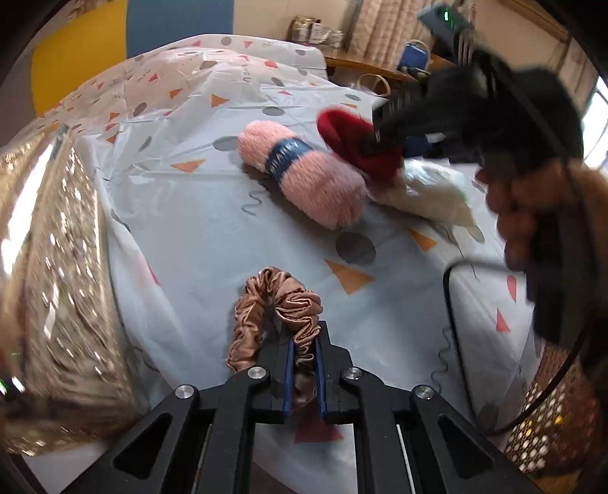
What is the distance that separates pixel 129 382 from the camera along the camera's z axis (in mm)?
78

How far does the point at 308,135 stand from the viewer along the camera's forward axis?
0.248 metres

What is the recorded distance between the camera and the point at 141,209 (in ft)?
0.516

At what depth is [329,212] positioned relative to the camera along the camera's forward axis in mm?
159

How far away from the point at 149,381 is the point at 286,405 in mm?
86

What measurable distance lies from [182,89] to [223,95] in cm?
8.0

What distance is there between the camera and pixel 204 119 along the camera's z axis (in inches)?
9.10

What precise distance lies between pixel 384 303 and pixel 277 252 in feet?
0.264

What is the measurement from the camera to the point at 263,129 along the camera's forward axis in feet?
0.591

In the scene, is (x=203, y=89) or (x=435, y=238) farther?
(x=203, y=89)

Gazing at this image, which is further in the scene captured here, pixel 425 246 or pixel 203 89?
pixel 203 89

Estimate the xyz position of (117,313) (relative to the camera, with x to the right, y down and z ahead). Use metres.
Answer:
(-0.107, 0.028, 0.102)

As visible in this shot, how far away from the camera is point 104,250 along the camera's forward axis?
115 mm

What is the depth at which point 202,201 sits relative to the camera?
0.561ft

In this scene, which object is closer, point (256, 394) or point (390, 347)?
point (256, 394)

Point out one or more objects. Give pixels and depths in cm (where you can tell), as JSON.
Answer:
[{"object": "plush toy", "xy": [357, 144], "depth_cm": 16.7}, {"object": "table cloth", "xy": [198, 236], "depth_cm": 15.4}, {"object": "yarn ball", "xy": [304, 175], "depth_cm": 15.9}, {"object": "hair scrunchie", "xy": [277, 308], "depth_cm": 11.2}, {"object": "shiny box", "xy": [49, 274]}, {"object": "wipes pack", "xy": [429, 193], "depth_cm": 17.7}]

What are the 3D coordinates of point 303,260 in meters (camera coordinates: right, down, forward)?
(0.001, -0.003, 0.158)

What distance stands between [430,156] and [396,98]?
0.292ft
